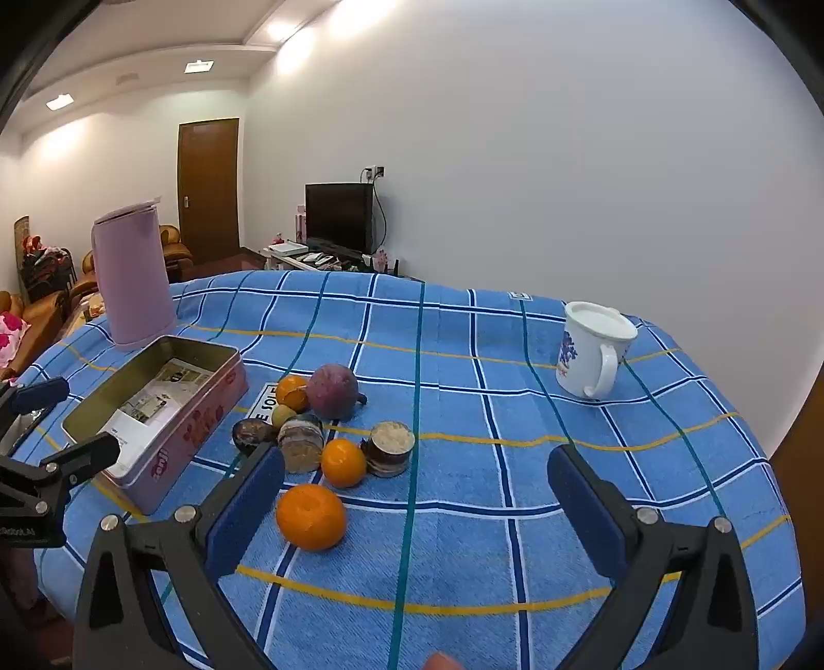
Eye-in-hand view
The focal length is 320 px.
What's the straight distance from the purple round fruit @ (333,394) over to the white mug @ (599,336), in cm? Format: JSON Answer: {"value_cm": 28.4}
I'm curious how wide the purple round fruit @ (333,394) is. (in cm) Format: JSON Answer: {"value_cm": 5.0}
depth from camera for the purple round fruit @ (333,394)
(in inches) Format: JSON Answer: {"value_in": 10.9}
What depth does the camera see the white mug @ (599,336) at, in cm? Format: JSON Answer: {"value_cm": 30.8}
